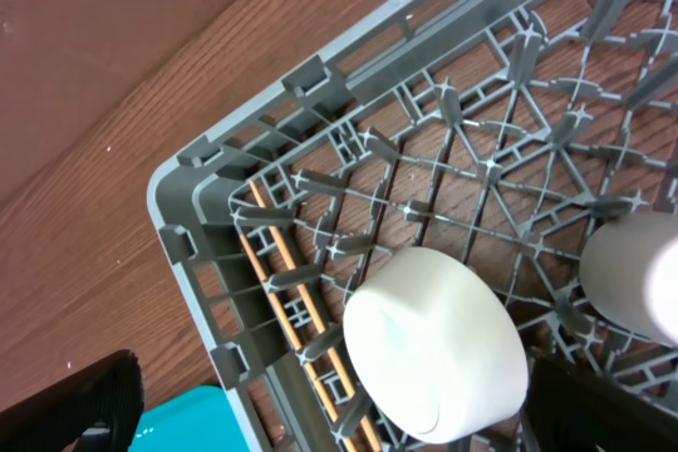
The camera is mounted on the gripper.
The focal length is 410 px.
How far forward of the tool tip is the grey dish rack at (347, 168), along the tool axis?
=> 25.4 cm.
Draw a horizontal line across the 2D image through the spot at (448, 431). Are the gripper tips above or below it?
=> Above.
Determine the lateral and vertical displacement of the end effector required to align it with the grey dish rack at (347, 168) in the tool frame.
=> Right: 0.9 cm / down: 2.7 cm.
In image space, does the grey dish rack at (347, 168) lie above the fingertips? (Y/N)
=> Y.
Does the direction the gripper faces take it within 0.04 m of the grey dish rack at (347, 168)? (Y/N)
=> Y.
